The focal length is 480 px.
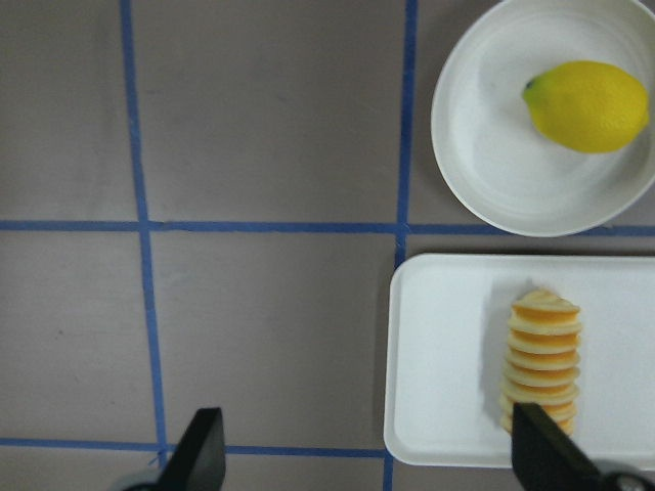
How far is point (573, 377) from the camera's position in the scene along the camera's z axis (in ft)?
1.376

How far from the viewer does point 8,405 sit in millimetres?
498

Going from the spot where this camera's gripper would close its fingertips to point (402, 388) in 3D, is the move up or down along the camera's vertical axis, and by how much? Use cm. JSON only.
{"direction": "down", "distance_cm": 8.4}

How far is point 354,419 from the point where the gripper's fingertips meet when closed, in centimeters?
34.7

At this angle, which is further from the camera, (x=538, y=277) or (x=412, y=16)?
(x=538, y=277)

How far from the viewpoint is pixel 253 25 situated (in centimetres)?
39.7

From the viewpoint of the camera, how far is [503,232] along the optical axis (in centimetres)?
43.2

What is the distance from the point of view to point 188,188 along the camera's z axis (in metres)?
0.433

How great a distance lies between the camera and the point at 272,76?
406mm

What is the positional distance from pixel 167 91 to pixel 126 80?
3.7 cm

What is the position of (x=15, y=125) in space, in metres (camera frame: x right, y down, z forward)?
(-0.282, -0.108, 0.425)

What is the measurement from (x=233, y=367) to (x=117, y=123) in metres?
0.254

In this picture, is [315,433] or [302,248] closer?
[302,248]

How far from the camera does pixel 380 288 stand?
450 mm

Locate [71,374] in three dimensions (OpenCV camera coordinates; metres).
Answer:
(-0.264, 0.132, 0.485)

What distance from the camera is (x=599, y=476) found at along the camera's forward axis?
4.31 inches

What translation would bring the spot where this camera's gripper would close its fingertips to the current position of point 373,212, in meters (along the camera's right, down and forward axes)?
(0.028, -0.088, 0.272)

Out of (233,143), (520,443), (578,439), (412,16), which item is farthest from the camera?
(578,439)

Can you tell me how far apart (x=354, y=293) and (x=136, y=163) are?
23.2 centimetres

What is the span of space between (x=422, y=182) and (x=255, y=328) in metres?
0.211

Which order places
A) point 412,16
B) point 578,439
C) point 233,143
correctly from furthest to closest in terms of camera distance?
point 578,439 → point 233,143 → point 412,16

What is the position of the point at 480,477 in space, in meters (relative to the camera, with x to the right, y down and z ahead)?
(0.157, 0.242, 0.495)

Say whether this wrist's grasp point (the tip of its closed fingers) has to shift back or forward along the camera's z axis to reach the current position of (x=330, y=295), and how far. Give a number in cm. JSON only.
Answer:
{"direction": "forward", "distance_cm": 29.3}

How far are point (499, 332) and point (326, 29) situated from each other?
0.317 metres

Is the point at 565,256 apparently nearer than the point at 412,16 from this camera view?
No

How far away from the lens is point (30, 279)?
1.514 feet

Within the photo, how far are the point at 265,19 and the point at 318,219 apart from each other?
17.4 cm
